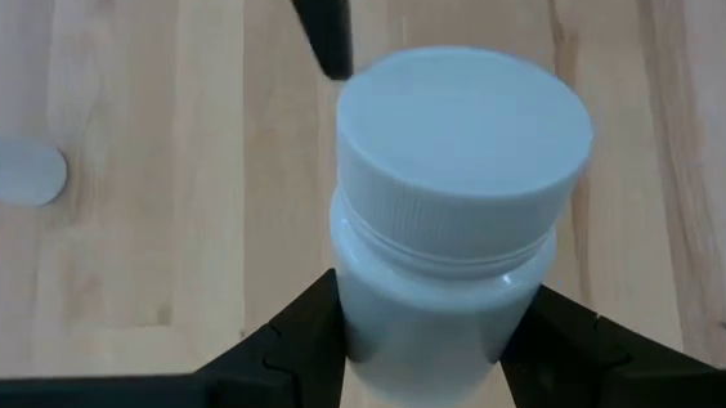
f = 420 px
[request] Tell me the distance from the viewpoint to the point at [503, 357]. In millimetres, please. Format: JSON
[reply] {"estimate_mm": 90}
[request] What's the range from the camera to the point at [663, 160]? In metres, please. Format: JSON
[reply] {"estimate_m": 0.22}
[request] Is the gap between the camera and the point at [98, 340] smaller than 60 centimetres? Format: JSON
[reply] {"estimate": true}
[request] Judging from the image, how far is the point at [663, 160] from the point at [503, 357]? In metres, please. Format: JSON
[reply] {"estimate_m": 0.19}
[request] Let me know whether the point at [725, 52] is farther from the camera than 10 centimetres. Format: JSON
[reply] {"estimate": true}
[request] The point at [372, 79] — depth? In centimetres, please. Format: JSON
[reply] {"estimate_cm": 6}
